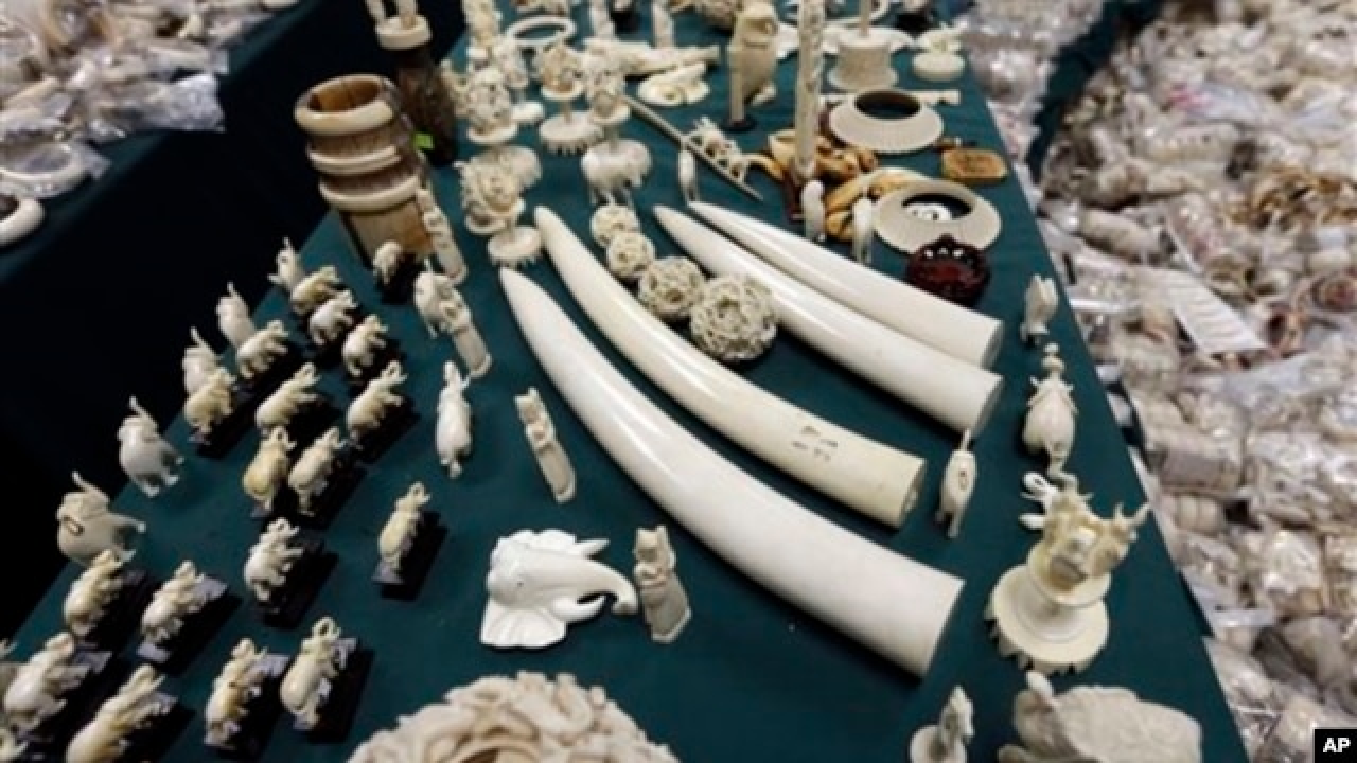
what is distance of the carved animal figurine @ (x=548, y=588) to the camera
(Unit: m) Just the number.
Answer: 0.672
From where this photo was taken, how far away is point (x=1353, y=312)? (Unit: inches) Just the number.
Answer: 49.3
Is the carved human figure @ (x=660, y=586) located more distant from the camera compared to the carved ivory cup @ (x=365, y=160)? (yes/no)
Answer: No.
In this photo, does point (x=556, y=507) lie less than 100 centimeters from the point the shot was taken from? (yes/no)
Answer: Yes.
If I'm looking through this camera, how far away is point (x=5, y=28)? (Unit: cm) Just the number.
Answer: 127.8
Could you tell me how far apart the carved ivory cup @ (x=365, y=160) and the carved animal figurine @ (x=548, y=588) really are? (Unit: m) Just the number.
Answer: 0.495
